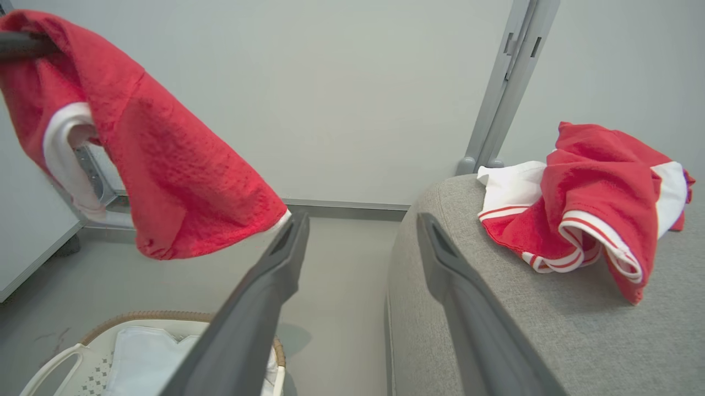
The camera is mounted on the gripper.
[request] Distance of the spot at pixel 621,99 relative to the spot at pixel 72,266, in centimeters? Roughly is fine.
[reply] 132 centimeters.
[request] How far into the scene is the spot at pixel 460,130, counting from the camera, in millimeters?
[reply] 614 millimeters.
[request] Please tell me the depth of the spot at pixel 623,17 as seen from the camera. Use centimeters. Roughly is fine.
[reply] 47 centimeters.
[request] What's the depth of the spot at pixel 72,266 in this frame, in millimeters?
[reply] 624 millimeters.
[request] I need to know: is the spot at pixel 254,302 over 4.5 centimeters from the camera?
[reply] Yes.
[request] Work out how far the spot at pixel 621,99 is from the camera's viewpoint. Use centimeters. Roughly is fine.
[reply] 55 centimeters.
